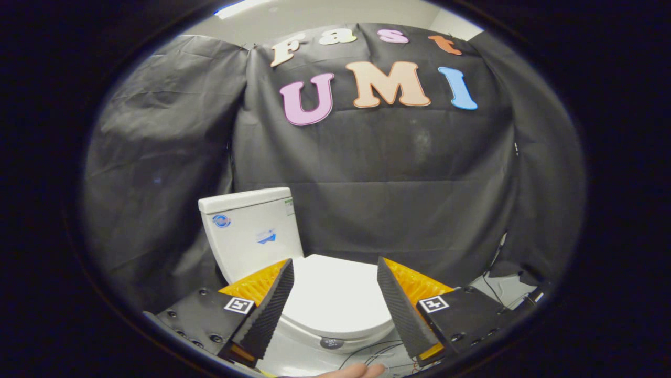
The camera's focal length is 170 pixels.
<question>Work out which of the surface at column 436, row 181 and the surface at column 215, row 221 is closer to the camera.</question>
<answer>The surface at column 215, row 221 is in front.</answer>
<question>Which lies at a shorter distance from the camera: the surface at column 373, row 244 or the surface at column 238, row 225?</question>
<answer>The nearer one is the surface at column 238, row 225.</answer>
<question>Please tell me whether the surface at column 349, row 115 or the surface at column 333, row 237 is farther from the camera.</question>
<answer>The surface at column 333, row 237 is further.</answer>
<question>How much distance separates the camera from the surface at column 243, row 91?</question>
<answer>Looks like 74.1 centimetres.</answer>
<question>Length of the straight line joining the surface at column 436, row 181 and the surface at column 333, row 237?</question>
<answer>Roughly 57.4 centimetres.</answer>
